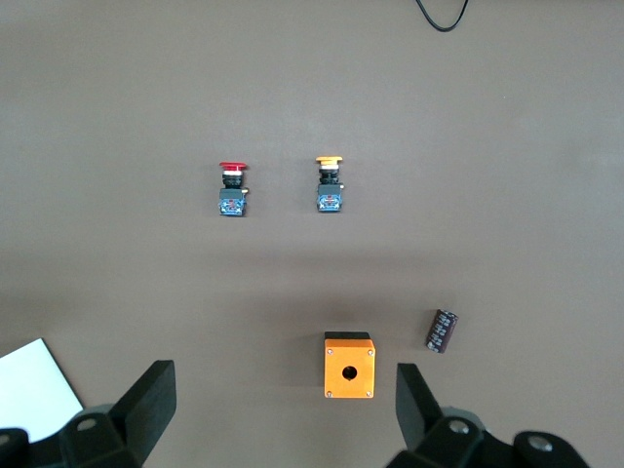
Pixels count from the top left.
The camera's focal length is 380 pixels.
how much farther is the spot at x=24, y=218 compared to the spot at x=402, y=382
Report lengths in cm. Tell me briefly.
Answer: Something like 44.3 centimetres.
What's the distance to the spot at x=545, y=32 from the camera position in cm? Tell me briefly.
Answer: I'd estimate 54.9 centimetres.
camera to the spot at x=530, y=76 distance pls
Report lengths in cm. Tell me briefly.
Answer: I'd estimate 55.6 centimetres.
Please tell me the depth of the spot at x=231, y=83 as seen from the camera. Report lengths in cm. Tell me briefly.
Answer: That's 55.8 centimetres.
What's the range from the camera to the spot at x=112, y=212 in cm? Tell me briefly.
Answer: I'd estimate 58.1 centimetres.
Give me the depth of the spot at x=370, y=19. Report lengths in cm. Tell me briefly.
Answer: It's roughly 54.7 centimetres from the lens.
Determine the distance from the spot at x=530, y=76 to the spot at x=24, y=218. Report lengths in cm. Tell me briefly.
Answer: Close to 80.2 centimetres.
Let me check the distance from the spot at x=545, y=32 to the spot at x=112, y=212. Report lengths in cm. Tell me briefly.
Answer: Close to 70.3 centimetres.
